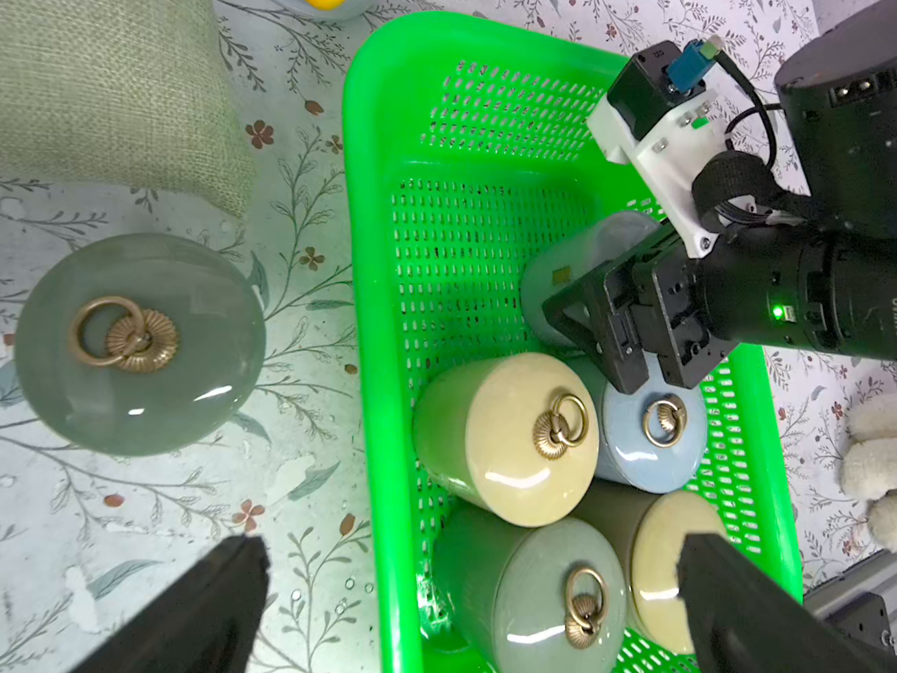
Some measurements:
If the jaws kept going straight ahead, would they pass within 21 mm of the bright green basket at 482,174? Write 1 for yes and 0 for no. 1
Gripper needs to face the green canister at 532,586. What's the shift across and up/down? 20 mm to the right; 120 mm down
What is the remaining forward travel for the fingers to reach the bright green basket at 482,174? approximately 285 mm
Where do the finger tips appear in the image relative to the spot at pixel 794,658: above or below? above
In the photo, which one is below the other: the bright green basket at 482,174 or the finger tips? the finger tips
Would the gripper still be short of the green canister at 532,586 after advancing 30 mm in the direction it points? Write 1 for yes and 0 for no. 1
